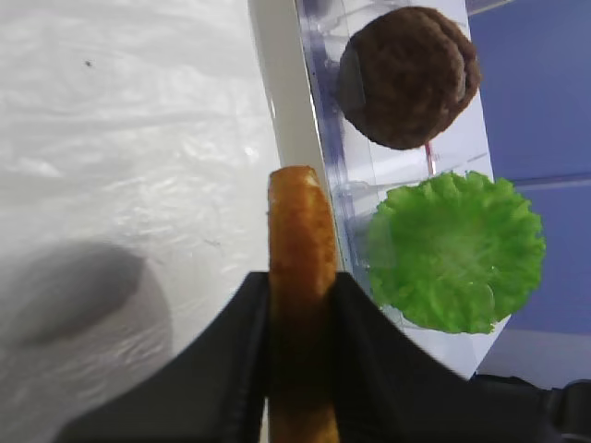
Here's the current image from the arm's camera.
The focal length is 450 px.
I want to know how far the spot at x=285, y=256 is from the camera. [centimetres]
Maybe 10.7 centimetres.

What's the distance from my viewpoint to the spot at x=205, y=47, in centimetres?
Estimated at 24.2 centimetres.

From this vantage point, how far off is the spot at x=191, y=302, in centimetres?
I'd estimate 21.9 centimetres.

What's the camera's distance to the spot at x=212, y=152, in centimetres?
Roughly 23.8 centimetres from the viewpoint.

